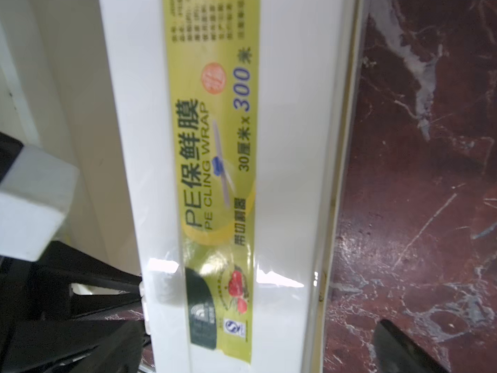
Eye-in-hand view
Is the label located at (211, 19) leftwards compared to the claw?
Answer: Yes.
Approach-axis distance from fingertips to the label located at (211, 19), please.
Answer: 2 centimetres.
